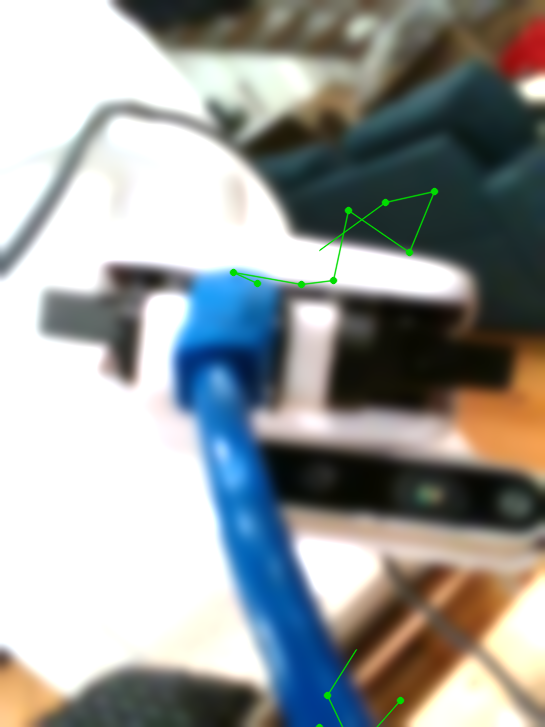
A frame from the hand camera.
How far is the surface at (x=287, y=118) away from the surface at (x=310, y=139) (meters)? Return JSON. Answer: {"result_m": 0.22}
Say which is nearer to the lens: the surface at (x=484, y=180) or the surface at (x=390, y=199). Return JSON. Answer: {"result": "surface at (x=484, y=180)"}
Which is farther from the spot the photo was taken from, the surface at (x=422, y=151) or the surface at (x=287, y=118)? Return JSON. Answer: {"result": "surface at (x=287, y=118)"}
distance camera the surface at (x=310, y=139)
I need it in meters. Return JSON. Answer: {"result_m": 5.12}
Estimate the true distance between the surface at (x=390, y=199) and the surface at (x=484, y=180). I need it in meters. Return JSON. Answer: {"result_m": 0.45}
